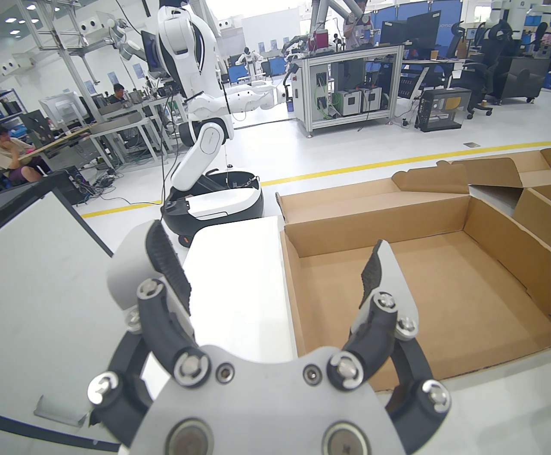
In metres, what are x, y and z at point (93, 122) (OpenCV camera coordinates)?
(-2.862, -1.767, 3.188)

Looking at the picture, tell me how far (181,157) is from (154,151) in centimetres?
67.0

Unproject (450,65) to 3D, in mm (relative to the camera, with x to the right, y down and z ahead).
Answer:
(2186, -1976, 2225)

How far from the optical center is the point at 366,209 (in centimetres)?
34.3

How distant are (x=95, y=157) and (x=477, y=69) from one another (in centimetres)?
582.2

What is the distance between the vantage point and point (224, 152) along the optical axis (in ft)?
9.63

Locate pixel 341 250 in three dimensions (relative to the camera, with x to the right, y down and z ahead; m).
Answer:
(0.127, 0.035, 0.357)

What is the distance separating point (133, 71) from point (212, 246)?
5653mm

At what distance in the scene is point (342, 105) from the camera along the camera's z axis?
8.936 ft

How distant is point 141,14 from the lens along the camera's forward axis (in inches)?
138.87

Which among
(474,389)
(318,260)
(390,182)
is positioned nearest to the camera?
(474,389)

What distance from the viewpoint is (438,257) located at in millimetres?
310

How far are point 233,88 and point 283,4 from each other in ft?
15.65

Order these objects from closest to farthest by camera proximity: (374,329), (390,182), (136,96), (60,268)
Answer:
(374,329), (60,268), (390,182), (136,96)

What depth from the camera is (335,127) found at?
2.98m

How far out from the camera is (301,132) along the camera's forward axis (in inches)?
119.70

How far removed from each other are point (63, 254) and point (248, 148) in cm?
278.8

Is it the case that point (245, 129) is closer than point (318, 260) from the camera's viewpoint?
No

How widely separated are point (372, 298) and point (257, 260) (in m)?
0.31

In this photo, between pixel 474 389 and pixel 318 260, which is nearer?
pixel 474 389

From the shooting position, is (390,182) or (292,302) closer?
(292,302)

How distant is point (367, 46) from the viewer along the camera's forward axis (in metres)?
2.49

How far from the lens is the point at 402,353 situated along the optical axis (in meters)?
0.07
